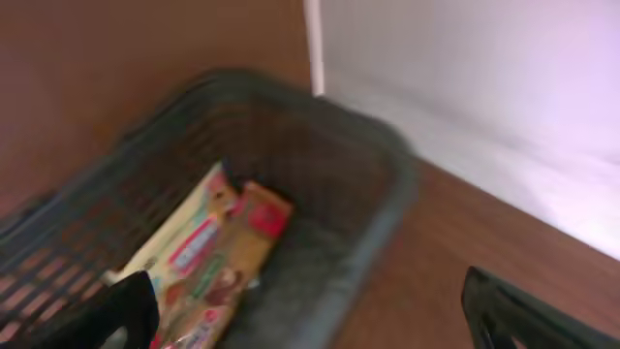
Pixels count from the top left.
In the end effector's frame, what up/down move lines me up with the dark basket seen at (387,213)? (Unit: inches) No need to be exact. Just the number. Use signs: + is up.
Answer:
-3
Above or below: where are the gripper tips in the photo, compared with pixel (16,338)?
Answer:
above
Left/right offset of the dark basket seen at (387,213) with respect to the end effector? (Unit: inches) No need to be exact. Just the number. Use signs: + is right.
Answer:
+3
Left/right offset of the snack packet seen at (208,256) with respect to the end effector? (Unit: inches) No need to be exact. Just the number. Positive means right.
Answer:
-6
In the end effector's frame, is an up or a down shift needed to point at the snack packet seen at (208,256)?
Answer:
down
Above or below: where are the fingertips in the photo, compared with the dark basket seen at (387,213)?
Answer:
below
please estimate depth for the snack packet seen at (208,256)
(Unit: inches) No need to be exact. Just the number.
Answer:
18
